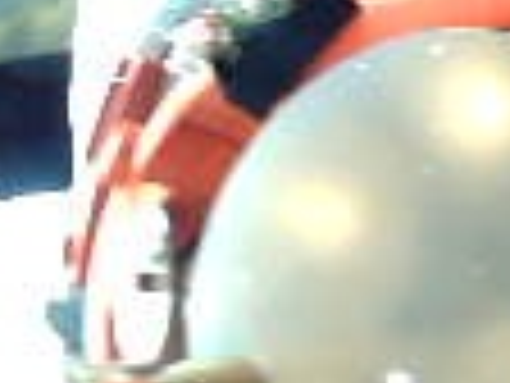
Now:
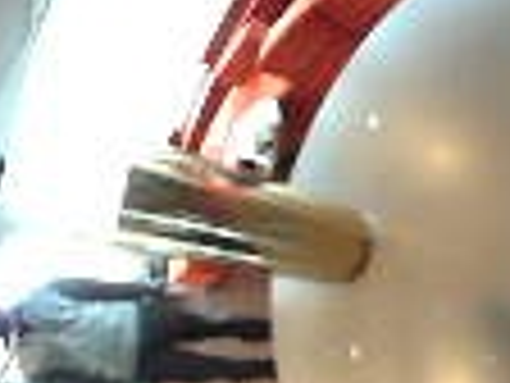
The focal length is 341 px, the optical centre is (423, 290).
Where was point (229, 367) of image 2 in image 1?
out of view
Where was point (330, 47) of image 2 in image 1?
[202, 154]
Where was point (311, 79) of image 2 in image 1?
[191, 183]
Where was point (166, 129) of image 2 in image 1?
[59, 242]
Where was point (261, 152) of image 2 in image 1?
[157, 262]
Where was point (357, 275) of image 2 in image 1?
out of view
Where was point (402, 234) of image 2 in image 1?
[285, 366]
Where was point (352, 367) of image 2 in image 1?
out of view
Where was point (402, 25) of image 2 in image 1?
[251, 183]
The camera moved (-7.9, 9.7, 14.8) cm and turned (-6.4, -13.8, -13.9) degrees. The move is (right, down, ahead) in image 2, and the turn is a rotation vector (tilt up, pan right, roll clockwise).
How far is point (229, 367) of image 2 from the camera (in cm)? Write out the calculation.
Match in image 1: out of view, so can't triangulate
Depth by eye ~ 135.7 cm
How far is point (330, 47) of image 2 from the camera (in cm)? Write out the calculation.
Match in image 1: (202, 154)
Lens distortion: too large to triangulate
Depth by eye ~ 131.8 cm
